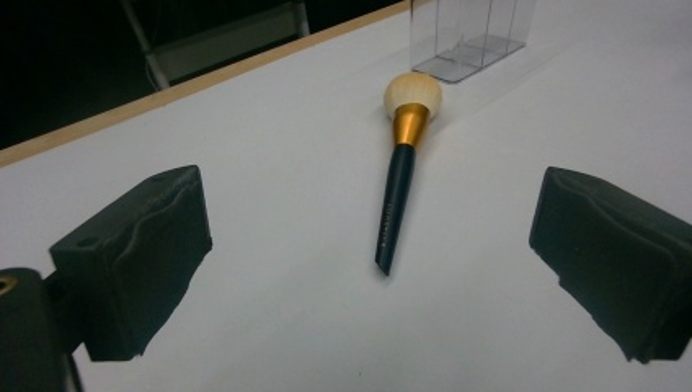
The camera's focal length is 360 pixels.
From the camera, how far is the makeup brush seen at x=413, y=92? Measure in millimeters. 277 millimeters
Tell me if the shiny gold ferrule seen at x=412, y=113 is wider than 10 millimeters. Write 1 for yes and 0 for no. 1
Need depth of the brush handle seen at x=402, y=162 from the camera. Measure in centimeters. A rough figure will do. 23 centimeters
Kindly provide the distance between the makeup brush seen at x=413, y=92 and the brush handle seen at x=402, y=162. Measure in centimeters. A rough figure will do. 7 centimeters
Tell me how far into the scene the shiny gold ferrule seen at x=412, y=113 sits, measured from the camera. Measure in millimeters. 265 millimeters
